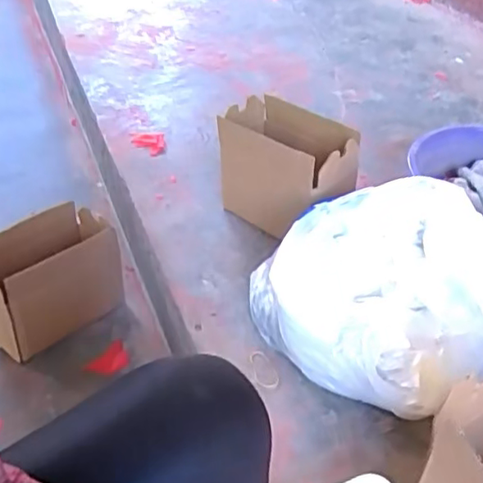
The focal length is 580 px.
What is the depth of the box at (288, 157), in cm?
91.7
